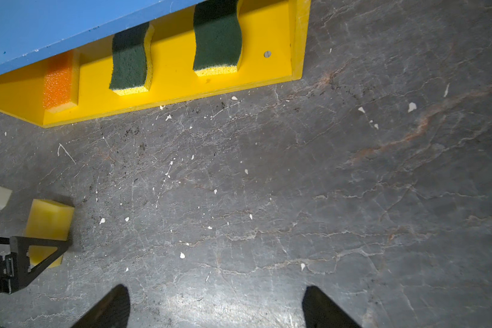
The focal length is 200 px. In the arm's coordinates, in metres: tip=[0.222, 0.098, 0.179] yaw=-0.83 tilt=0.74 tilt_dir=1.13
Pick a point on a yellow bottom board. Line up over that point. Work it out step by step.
Yellow bottom board: at (179, 78)
Spot straight below the gripper: (259, 249)
Offset right in the picture ≈ -0.111 m
Offset up in the picture ≈ 0.243 m
Picture right, in the arm's axes = (cos(yaw), sin(yaw)) = (cos(-0.83), sin(-0.83)) = (0.675, -0.738)
Picture up, in the arm's axes = (-sin(yaw), cos(yaw)) = (0.738, 0.675)
Move = offset right × picture right + offset up × picture up = -0.111 × (0.675, -0.738) + 0.243 × (0.738, 0.675) = (0.104, 0.246) m
Target = tip + move = (0.222, 0.098) + (0.104, 0.246) = (0.326, 0.344) m
Distance to move = √(0.104² + 0.246²) = 0.267 m
Lined up to begin with (within 0.02 m)? 0.267 ≥ 0.02, so no
